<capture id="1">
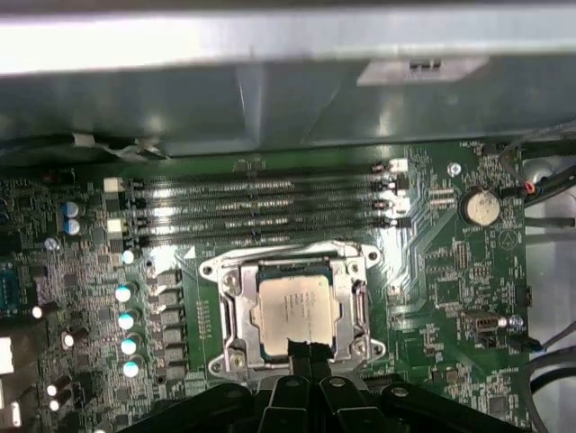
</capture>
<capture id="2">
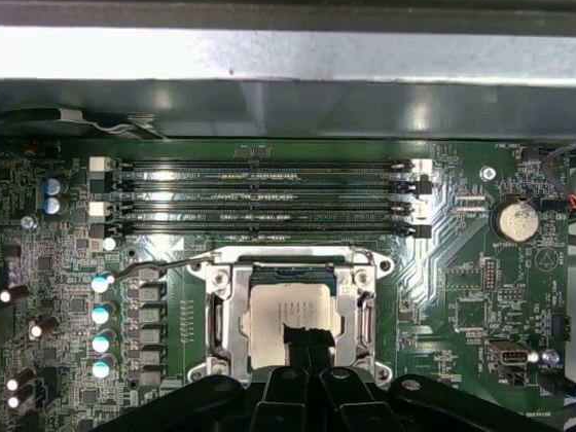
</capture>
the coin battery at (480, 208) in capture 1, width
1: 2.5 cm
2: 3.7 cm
1: 2.5 cm
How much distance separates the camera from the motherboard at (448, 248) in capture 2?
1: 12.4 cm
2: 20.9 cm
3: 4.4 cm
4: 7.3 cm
2: 20.9 cm
